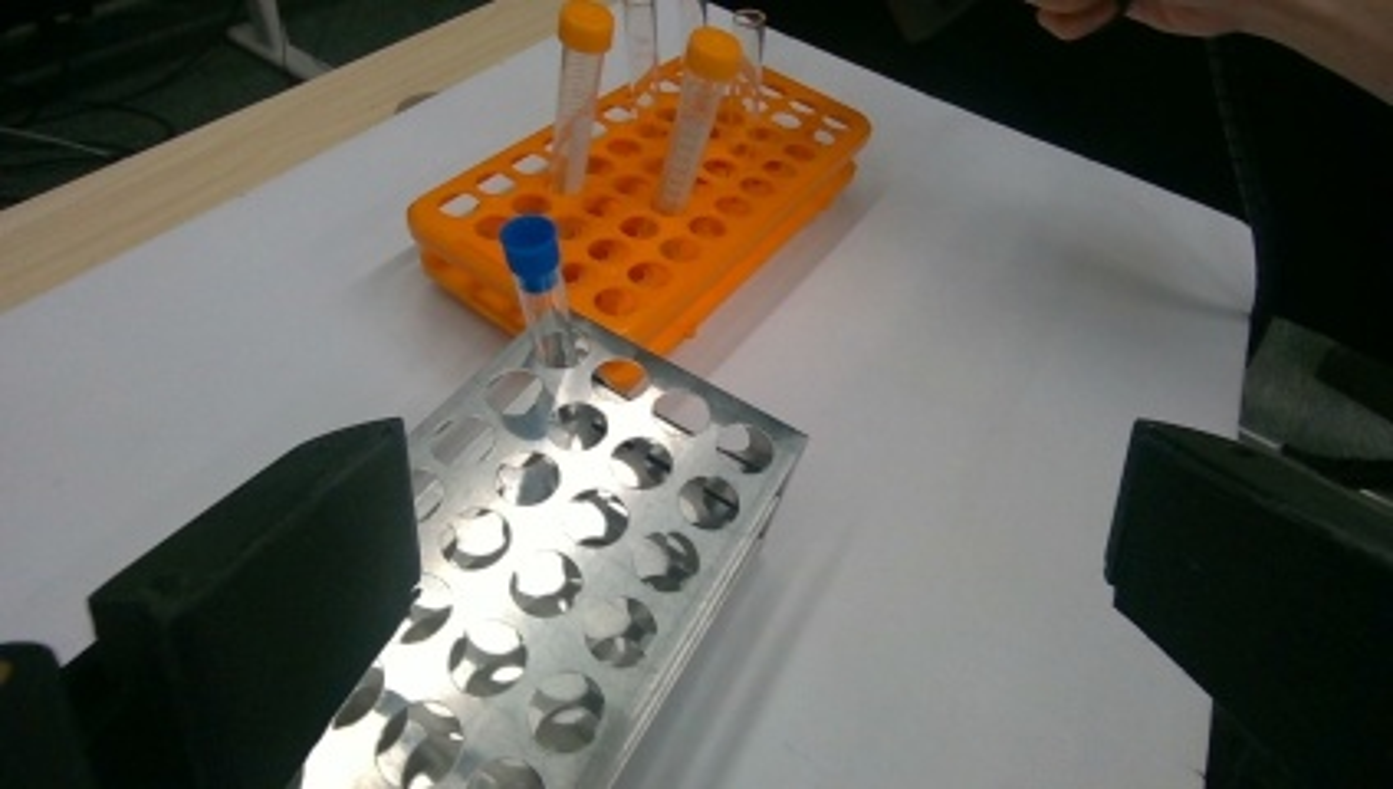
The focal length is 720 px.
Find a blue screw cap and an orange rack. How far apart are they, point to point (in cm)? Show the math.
Blue screw cap: pixel (530, 231), depth ≈ 20.0 cm
Orange rack: pixel (655, 267), depth ≈ 31.1 cm
Gap across the image ≈ 3.0 cm
Depth gap = 31.1 − 20.0 = 11.1 cm
Straight-line distance = √(gap across the image² + depth gap²) = √(3.0² + 11.1²) = 11.5 cm
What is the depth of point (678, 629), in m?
0.186
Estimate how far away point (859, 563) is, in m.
0.288
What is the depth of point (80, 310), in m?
0.311
